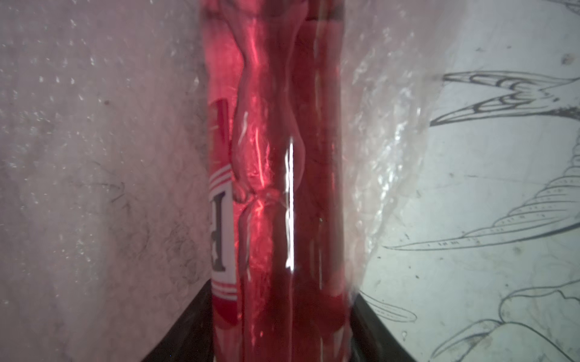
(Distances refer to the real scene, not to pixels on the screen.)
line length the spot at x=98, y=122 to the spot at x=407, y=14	6.9 inches
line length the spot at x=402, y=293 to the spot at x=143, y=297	5.7 inches
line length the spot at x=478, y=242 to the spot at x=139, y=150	7.4 inches
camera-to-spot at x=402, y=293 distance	4.2 inches
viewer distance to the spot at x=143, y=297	4.7 inches
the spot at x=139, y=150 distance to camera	4.6 inches
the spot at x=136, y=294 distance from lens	4.7 inches
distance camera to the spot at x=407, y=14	4.0 inches
